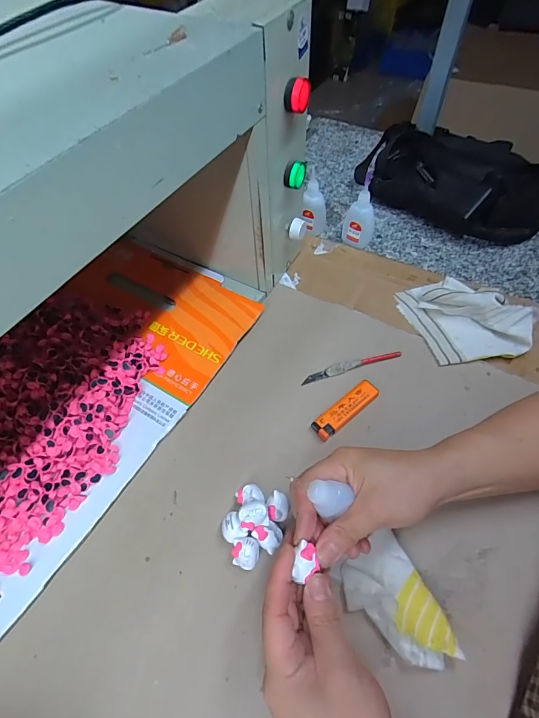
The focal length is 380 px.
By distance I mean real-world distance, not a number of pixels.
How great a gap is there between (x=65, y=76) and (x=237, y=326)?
0.278 m

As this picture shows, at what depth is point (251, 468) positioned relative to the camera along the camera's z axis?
1.267ft

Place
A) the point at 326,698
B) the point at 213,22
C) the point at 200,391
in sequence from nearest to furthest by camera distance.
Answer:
the point at 326,698, the point at 213,22, the point at 200,391

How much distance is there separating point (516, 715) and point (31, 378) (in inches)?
19.72

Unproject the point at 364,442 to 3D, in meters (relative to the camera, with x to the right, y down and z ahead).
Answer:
(0.099, 0.087, 0.396)

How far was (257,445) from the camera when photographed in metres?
0.397

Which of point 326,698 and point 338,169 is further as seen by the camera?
point 338,169

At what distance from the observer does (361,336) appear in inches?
18.49

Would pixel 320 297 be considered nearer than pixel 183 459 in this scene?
No

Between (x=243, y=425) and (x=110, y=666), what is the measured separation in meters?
0.224

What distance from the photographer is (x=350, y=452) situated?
29.3 cm

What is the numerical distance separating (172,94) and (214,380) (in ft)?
0.877

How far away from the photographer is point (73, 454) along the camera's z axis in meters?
0.371

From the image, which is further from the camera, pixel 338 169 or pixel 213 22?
pixel 338 169

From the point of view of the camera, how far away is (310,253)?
0.560 meters

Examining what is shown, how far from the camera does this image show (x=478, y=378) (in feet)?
1.419

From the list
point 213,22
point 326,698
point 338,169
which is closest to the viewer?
point 326,698

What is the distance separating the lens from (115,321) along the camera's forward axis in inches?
18.38

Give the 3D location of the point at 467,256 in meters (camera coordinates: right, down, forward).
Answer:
(0.290, -0.149, 0.557)

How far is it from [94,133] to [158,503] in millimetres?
307

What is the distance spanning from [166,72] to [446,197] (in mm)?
451

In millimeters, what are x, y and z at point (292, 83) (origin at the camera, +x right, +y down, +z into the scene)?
(21, -251, 347)

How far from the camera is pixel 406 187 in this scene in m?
0.567
